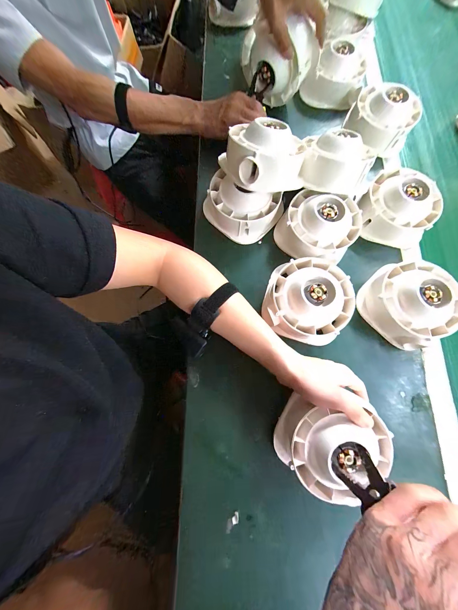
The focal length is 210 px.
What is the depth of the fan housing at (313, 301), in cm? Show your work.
Edges: (262, 303), (355, 303)
True span ≈ 15.4 cm
Span in pixels = 355 − 262 = 93 px
Depth = focal length × true span / span in pixels = 210 × 15.4 / 93 = 34.8 cm
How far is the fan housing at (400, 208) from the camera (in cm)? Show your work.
Edges: (357, 204), (443, 204)
True span ≈ 16.3 cm
Span in pixels = 443 − 357 = 86 px
Depth = focal length × true span / span in pixels = 210 × 16.3 / 86 = 39.8 cm
